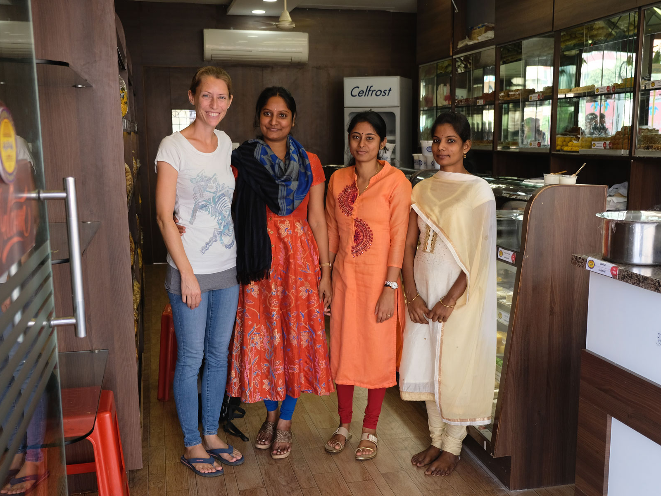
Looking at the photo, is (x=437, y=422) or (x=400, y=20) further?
(x=400, y=20)

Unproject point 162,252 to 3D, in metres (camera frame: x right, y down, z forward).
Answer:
(-1.90, 0.05, 6.90)

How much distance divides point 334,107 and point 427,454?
5.15m

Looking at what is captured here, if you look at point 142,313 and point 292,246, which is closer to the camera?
point 292,246

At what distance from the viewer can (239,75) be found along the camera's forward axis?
6.76 metres

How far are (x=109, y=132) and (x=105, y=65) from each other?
0.25m

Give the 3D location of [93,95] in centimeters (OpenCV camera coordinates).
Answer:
(-89, -57, 229)

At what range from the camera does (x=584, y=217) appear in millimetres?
2271

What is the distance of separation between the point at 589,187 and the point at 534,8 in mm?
2491

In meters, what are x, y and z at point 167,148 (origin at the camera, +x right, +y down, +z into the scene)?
(-0.59, -0.36, 2.22)

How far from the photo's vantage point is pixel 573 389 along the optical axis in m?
2.41

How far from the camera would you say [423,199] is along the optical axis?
2.46 m

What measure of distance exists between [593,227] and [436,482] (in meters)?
1.18

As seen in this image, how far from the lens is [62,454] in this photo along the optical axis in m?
1.12

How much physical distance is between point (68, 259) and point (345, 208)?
140 centimetres

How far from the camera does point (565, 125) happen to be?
4088 mm

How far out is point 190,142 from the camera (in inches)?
90.0

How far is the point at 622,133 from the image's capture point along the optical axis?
3546 millimetres

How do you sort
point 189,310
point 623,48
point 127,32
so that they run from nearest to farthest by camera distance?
1. point 189,310
2. point 623,48
3. point 127,32

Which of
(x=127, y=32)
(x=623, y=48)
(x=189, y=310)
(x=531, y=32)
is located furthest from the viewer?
(x=127, y=32)

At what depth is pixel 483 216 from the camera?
2289 millimetres

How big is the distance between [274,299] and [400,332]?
578 mm
